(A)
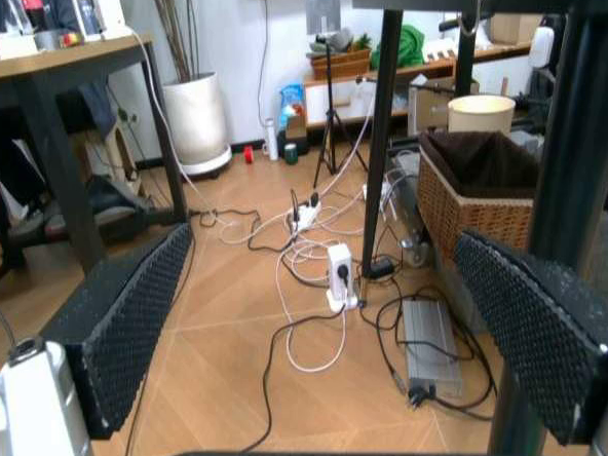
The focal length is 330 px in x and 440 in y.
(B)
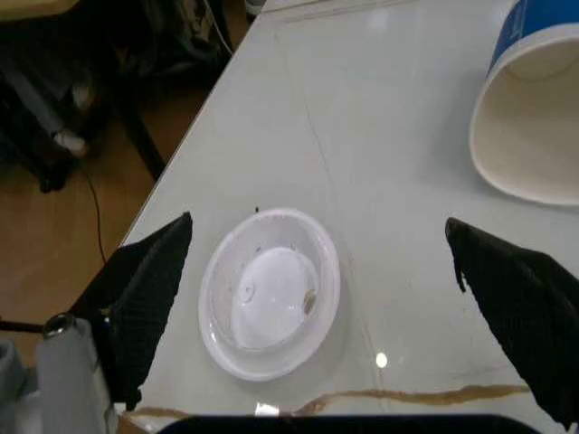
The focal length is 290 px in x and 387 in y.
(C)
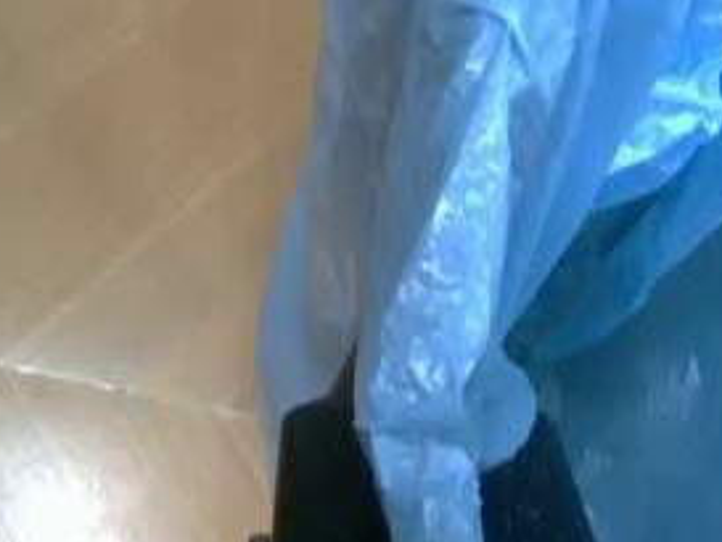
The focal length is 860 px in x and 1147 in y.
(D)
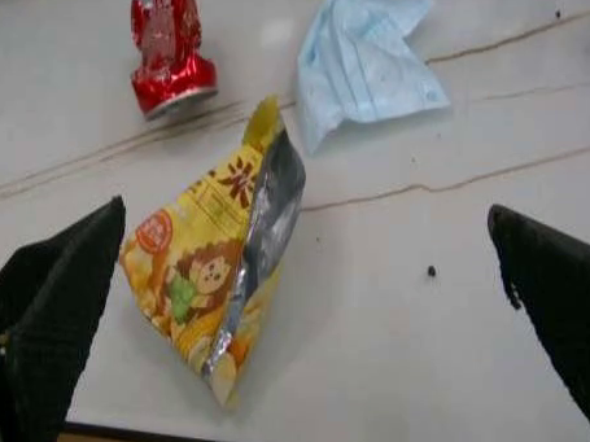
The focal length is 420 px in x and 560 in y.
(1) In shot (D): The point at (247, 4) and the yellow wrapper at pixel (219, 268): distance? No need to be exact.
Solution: 0.3 metres
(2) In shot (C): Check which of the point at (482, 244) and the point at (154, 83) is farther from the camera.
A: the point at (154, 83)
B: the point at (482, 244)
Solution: A
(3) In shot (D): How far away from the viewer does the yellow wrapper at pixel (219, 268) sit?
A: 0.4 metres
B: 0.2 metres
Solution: B
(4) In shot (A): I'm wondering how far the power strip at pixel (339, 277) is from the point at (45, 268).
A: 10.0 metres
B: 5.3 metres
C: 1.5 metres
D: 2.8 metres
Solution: C
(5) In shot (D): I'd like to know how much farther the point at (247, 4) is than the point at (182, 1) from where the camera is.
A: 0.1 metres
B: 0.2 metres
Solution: A
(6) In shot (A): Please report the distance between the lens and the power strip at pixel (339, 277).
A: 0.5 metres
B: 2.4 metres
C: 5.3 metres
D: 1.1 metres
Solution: D
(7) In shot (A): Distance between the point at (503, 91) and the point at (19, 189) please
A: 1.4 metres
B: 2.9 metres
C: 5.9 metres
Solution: B
